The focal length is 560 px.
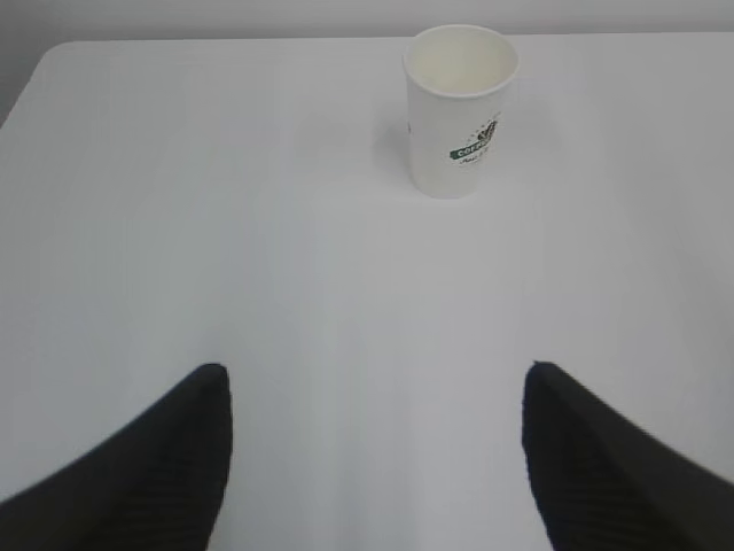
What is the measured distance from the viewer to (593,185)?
19.05 inches

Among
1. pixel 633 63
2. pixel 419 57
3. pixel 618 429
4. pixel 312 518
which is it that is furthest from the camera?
pixel 633 63

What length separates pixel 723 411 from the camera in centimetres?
35.8

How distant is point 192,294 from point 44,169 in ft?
0.67

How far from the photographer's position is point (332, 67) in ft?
1.95

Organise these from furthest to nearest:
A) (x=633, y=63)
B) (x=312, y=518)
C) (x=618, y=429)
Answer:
(x=633, y=63) → (x=312, y=518) → (x=618, y=429)

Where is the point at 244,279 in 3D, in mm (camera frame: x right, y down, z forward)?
(-92, 17, 426)

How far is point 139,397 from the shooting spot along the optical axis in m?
0.37

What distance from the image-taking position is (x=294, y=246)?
44.6cm

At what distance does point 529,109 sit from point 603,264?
0.621ft

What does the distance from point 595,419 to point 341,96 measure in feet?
1.68

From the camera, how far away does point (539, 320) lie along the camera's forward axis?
1.316 ft

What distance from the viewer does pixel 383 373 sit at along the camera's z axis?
14.84 inches

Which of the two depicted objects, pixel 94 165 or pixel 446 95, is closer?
pixel 446 95

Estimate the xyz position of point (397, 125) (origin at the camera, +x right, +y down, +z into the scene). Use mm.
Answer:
(29, -125, 536)

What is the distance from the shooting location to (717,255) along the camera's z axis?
1.431 ft

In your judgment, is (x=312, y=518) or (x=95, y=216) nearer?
(x=312, y=518)

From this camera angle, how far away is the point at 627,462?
0.08 meters

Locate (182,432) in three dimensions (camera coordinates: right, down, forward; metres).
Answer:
(-0.029, 0.028, 0.091)

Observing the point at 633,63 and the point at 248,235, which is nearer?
the point at 248,235

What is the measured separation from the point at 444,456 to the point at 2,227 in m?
0.39

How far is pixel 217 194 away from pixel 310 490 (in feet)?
0.85

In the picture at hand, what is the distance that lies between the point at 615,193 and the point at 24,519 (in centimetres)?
48.8
